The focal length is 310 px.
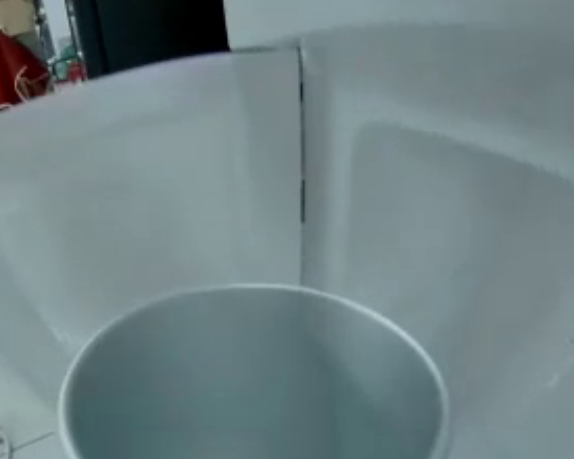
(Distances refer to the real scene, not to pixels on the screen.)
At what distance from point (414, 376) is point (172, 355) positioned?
66mm

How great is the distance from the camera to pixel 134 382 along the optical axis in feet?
0.231

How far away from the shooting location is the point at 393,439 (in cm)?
6.7

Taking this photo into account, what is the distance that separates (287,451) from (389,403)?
43 millimetres

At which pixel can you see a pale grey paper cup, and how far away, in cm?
(255, 422), 8.9 cm

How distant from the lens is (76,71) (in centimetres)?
118.6

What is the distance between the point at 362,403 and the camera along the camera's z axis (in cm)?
8.0

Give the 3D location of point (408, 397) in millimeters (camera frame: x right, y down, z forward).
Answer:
(31, 39, 67)

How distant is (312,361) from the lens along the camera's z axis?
88mm

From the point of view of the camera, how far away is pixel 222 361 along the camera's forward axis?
8.8 centimetres

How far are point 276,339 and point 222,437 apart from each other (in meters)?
0.040

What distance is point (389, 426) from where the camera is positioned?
71mm

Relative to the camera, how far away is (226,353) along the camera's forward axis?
88 millimetres

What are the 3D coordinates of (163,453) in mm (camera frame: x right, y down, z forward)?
(-38, 68, 76)

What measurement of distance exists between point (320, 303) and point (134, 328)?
0.166 feet
